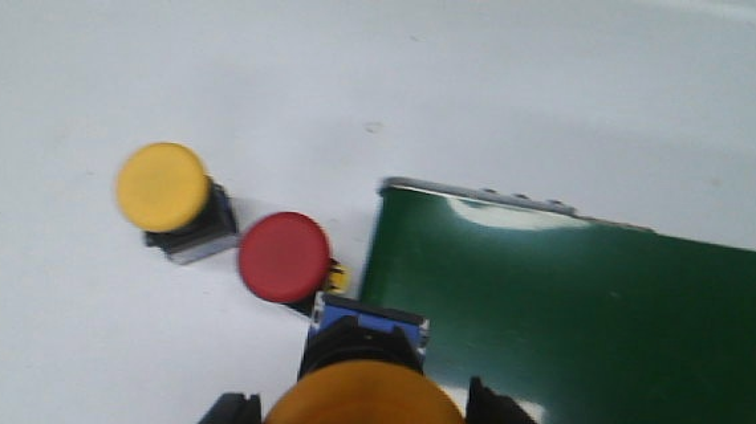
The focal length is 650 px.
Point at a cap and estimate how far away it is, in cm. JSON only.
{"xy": [163, 182], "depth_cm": 26.9}
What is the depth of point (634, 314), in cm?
26.1
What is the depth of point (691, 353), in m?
0.257
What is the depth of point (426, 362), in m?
0.260
